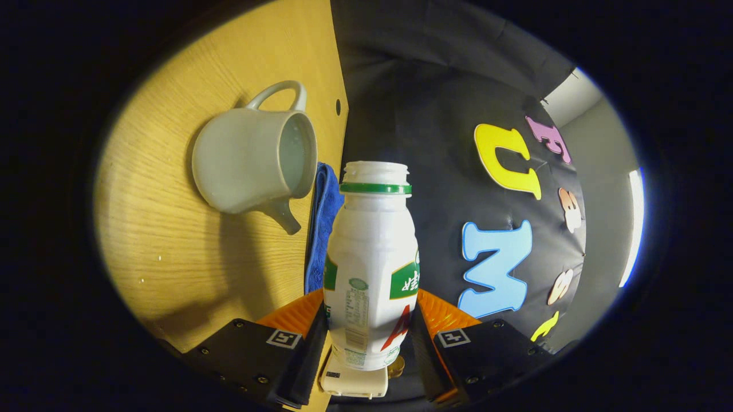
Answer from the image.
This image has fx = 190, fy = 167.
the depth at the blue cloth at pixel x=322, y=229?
It's about 28.7 cm away.
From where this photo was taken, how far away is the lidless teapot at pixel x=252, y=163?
Estimated at 7.0 cm.
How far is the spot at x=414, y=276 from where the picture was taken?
About 9.1 cm from the camera.
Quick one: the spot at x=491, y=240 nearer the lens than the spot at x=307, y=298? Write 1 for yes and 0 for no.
0
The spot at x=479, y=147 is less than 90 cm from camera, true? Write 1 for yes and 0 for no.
1
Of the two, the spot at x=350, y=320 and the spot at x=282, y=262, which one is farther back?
The spot at x=282, y=262, by depth.
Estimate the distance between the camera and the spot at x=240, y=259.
Approximately 12.8 cm.
